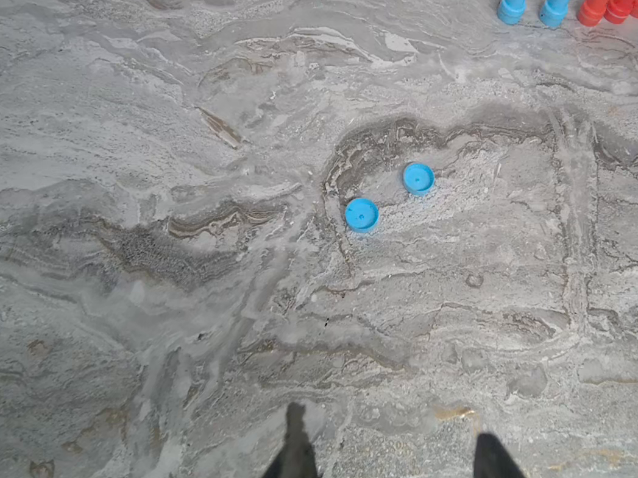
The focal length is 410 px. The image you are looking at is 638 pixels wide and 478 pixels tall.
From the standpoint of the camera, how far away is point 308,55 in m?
0.394

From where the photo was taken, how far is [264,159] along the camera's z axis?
13.94 inches

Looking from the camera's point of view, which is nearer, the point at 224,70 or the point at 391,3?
the point at 224,70

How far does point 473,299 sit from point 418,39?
25.2cm

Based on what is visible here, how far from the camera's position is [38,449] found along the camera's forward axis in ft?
0.945

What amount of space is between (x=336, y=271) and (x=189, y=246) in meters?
0.110

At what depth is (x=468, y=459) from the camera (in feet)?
0.862

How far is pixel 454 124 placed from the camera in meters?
0.357

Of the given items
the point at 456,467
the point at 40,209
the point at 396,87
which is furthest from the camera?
the point at 396,87

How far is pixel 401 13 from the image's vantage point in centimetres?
41.0

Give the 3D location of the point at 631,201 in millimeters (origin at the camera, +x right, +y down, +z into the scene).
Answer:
(276, -31, 319)

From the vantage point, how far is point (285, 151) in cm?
35.6

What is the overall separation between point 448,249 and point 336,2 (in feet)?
0.891

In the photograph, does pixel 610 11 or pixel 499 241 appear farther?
pixel 610 11

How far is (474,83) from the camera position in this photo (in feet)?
1.225

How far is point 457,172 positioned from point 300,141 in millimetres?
138

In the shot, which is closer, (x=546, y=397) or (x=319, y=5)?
(x=546, y=397)

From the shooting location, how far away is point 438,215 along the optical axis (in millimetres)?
326

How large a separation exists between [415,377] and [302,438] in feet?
0.274

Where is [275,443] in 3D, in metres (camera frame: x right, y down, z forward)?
(-0.025, 0.122, 0.277)

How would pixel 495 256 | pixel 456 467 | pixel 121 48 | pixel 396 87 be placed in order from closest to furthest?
pixel 456 467, pixel 495 256, pixel 396 87, pixel 121 48

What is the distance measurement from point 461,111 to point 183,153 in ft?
0.802

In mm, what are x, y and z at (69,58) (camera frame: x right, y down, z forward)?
(-213, -149, 403)
